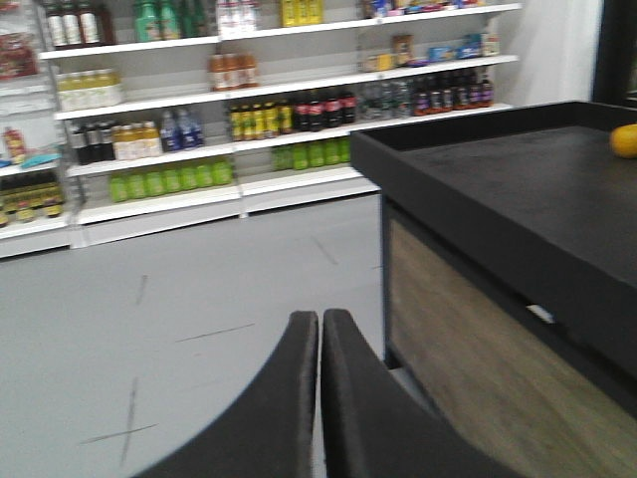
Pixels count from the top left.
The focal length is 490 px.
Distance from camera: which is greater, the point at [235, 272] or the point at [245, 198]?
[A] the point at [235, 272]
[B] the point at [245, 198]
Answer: [B]
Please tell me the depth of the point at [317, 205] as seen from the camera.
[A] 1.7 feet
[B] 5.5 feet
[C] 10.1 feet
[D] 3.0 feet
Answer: [C]
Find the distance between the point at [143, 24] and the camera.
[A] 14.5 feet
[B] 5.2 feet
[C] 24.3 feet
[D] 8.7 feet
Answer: [D]
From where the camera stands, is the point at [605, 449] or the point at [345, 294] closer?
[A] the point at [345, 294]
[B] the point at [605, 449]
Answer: [B]
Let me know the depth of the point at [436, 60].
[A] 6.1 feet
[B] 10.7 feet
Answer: [B]
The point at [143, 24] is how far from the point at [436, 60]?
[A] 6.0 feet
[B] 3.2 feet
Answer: [A]
